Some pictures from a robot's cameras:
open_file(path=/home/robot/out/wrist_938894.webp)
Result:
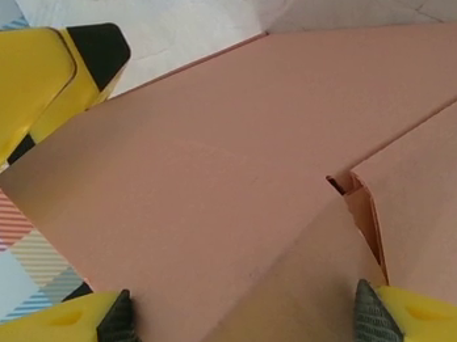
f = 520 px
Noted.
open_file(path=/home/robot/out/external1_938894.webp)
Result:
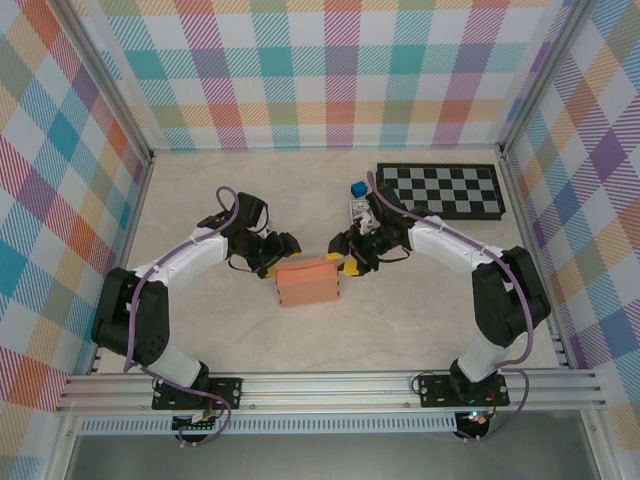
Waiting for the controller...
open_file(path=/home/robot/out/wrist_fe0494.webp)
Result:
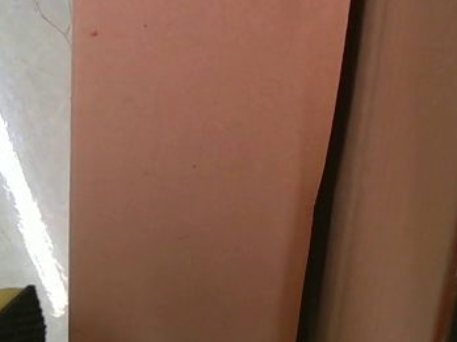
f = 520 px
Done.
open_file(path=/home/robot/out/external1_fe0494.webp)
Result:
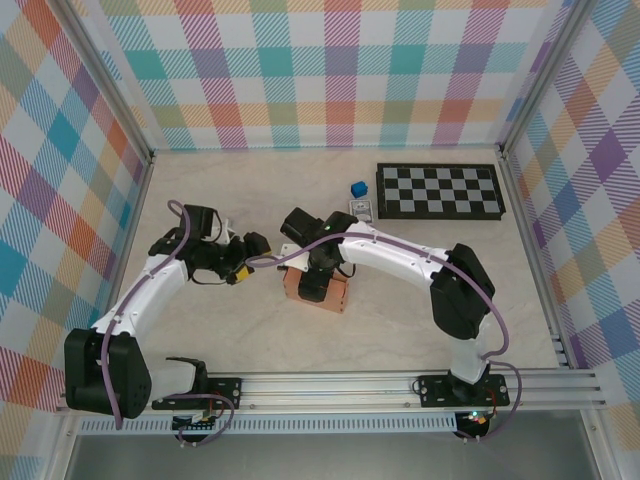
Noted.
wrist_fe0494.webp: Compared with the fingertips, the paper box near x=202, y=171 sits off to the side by 6 mm left.
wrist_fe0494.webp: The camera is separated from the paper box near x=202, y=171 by 78 mm.
